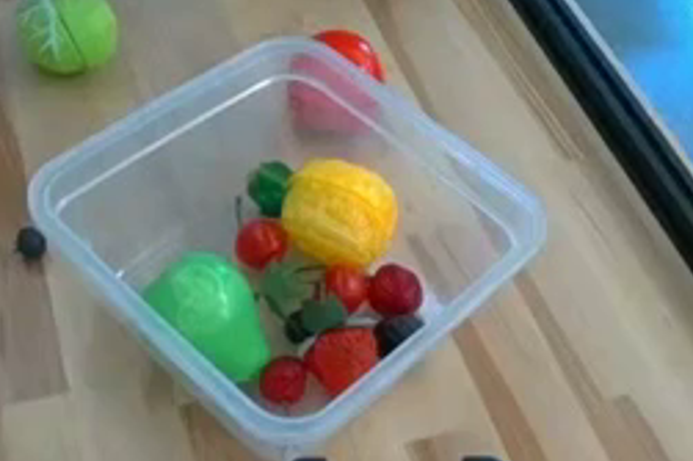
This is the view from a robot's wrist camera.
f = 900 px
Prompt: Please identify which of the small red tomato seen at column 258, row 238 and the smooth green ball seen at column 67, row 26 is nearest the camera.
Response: The small red tomato, by the look of it.

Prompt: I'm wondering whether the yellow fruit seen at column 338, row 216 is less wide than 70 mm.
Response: Yes

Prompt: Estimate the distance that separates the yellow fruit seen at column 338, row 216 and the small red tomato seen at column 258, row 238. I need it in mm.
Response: That's roughly 39 mm.

